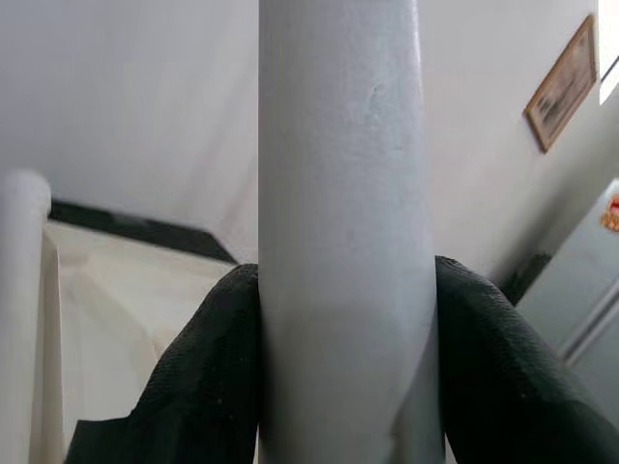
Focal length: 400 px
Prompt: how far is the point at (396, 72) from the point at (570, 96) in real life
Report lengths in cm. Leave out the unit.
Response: 146.0

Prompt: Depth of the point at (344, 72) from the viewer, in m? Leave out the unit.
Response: 0.073

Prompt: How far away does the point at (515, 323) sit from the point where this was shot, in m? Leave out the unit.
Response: 0.065

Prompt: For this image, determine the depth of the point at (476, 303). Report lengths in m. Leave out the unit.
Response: 0.071

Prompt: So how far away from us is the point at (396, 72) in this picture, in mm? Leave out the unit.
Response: 76

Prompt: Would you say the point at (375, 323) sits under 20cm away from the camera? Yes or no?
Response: Yes

